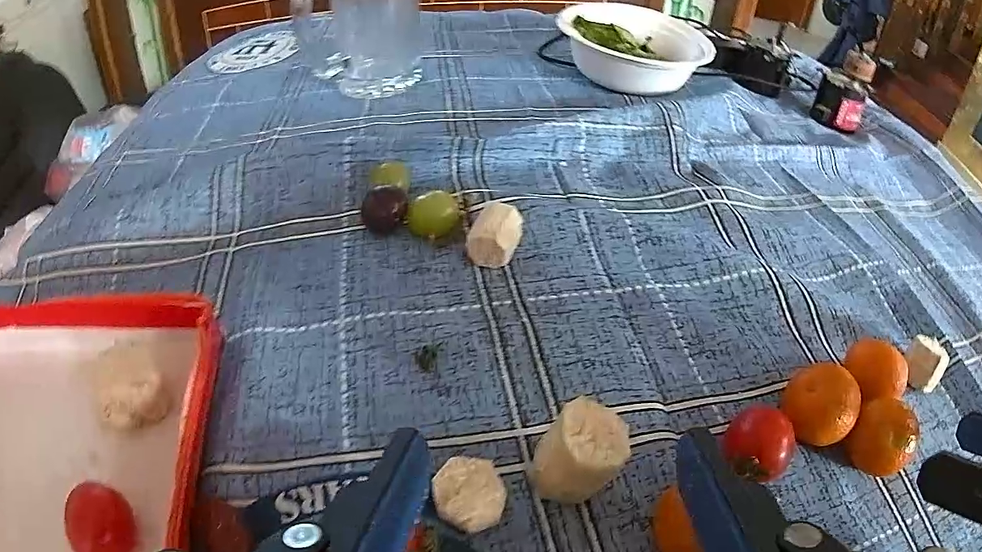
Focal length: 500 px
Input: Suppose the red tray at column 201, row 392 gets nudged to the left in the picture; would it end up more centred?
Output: no
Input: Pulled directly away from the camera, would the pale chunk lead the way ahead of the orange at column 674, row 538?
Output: yes
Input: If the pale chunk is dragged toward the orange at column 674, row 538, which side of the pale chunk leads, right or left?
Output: right
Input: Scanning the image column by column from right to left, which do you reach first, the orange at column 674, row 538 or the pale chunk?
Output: the orange
